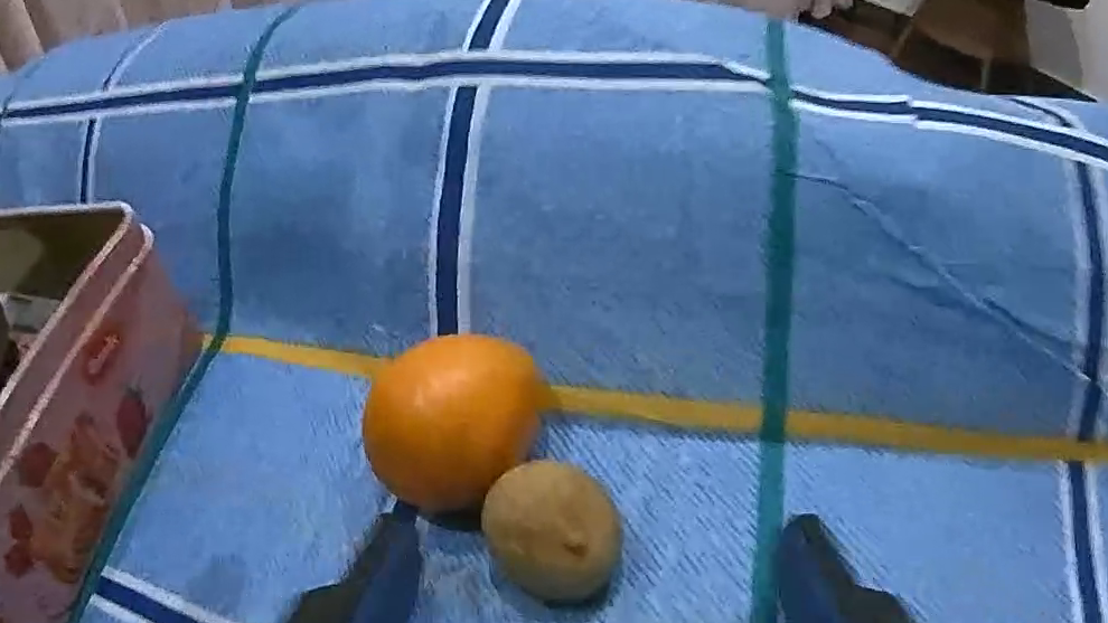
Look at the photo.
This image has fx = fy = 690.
Say whether the large orange at pixel (452,413) appears up or down from the small brown kiwi-like fruit at pixel (552,524) in the image. up
Please say whether the small brown kiwi-like fruit at pixel (552,524) is narrow enough for gripper fingers that open to 5 cm. yes
